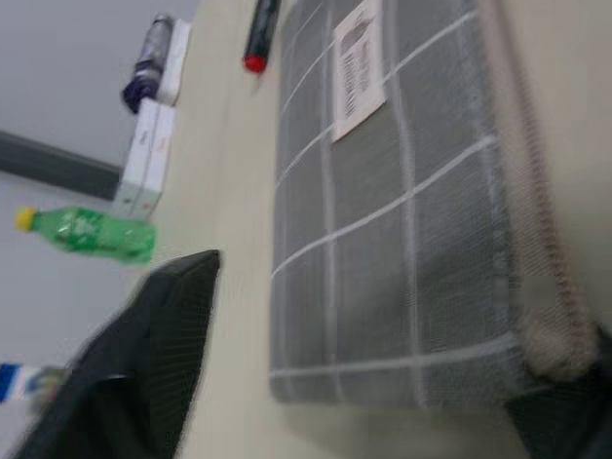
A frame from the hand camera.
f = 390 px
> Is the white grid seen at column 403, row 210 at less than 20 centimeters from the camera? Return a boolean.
True
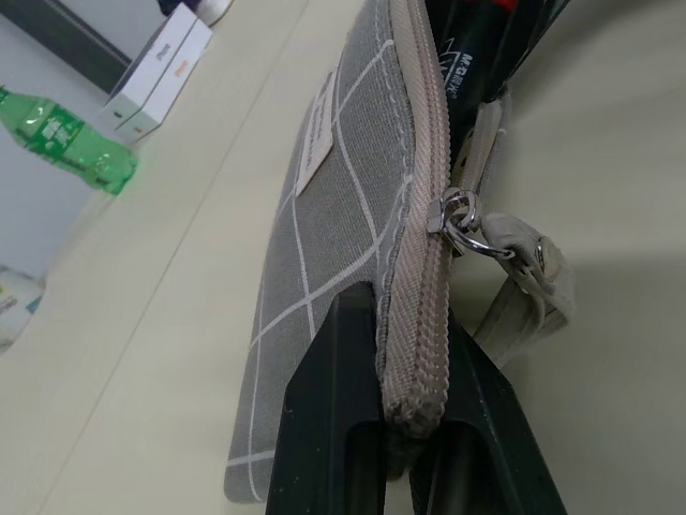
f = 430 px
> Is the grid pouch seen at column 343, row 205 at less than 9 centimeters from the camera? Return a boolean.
False
